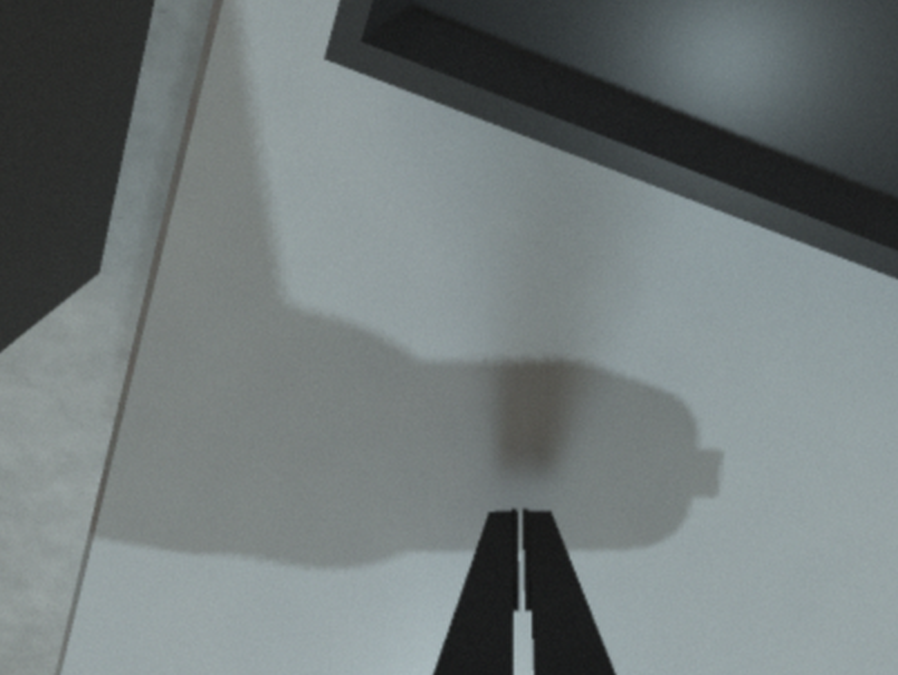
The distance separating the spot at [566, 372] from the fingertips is 34 mm.
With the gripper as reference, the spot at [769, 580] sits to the right.
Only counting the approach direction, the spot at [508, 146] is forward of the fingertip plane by 6 mm.
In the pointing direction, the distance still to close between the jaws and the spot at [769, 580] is 5 mm.
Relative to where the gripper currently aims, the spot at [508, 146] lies 2 mm to the left and 76 mm up.
